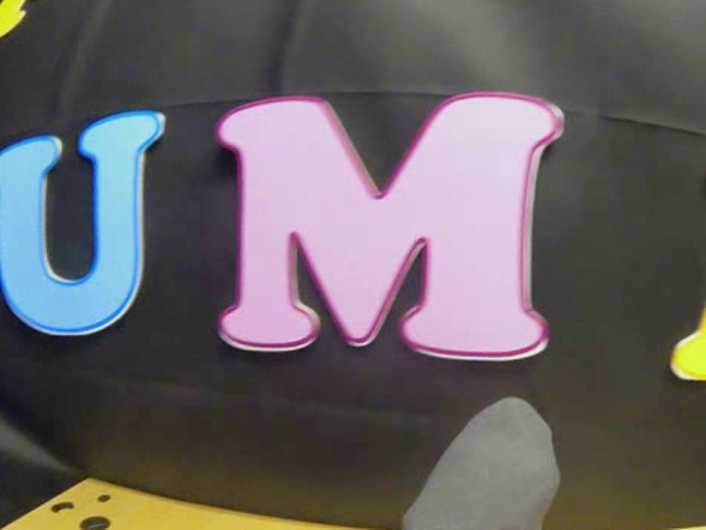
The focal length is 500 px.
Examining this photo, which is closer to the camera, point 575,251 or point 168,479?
point 575,251

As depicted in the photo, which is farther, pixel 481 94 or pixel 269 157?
pixel 269 157

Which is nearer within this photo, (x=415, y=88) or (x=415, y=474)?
(x=415, y=88)

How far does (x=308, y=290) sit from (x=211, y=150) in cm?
22.1

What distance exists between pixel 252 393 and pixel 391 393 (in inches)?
7.02

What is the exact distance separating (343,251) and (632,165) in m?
0.326

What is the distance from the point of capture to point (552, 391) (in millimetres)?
497

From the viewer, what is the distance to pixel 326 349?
21.44 inches

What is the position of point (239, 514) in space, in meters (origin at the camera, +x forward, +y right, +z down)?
(0.663, -0.204, 0.429)

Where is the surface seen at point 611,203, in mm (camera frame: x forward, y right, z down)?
(452, 263, -83)

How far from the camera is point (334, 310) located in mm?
531

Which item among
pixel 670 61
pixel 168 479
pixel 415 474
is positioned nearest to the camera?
pixel 670 61

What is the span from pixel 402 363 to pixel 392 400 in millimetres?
57

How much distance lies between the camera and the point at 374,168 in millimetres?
503

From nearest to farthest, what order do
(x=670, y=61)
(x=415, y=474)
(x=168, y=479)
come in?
(x=670, y=61)
(x=415, y=474)
(x=168, y=479)

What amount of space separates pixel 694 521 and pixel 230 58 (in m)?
0.969

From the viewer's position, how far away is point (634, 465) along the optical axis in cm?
49.4

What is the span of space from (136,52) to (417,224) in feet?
1.545

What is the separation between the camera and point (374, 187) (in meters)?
0.505

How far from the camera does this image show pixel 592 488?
1.687 ft

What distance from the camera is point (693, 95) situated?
41.8 centimetres

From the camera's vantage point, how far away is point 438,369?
0.520 metres

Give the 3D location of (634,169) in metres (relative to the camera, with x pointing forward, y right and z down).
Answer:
(0.442, 0.286, -0.127)
